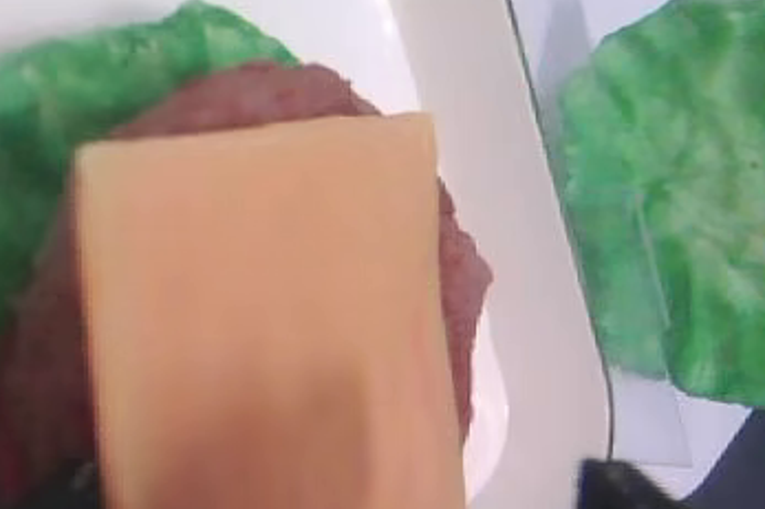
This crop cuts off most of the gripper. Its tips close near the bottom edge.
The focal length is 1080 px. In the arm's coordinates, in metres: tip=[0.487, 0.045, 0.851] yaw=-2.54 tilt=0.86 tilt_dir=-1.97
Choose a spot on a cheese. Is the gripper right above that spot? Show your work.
Cheese: pixel (278, 419)
Going straight down, the gripper lands at: (307, 491)
Offset right in the image ≈ -0.005 m
Offset up in the image ≈ 0.009 m
Image right, in the arm's axes = (cos(yaw), sin(yaw)) = (cos(-2.54), sin(-2.54)) = (-0.824, -0.566)
Image up, in the arm's axes = (-sin(yaw), cos(yaw)) = (0.566, -0.824)
Move = offset right × image right + offset up × image up = -0.005 × (-0.824, -0.566) + 0.009 × (0.566, -0.824) = (0.009, -0.005) m
New position = tip + move = (0.487, 0.045) + (0.009, -0.005) = (0.496, 0.040) m
Distance to move = √(0.009² + (-0.005)²) = 0.010 m
Lined up (within 0.02 m)? 0.010 < 0.02, so yes
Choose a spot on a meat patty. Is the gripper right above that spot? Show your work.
Meat patty: pixel (38, 408)
Going straight down, the gripper lands at: (307, 491)
Offset right in the image ≈ -0.019 m
Offset up in the image ≈ 0.009 m
Image right, in the arm's axes = (cos(yaw), sin(yaw)) = (cos(-2.54), sin(-2.54)) = (-0.824, -0.566)
Image up, in the arm's axes = (-sin(yaw), cos(yaw)) = (0.566, -0.824)
Move = offset right × image right + offset up × image up = -0.019 × (-0.824, -0.566) + 0.009 × (0.566, -0.824) = (0.021, 0.003) m
New position = tip + move = (0.487, 0.045) + (0.021, 0.003) = (0.508, 0.048) m
Distance to move = √(0.021² + 0.003²) = 0.021 m
Lined up (within 0.02 m)? 0.021 ≥ 0.02, so no
